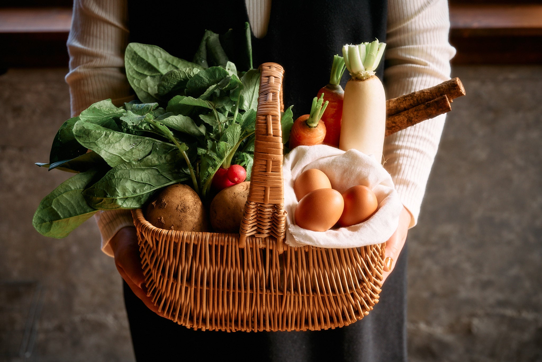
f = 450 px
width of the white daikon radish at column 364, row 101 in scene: 5.4 centimeters
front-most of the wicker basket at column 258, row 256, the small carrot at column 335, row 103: the wicker basket
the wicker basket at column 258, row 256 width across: 30.1 centimeters
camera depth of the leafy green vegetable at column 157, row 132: 56.5 centimeters
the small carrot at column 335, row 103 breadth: 3.5 centimeters
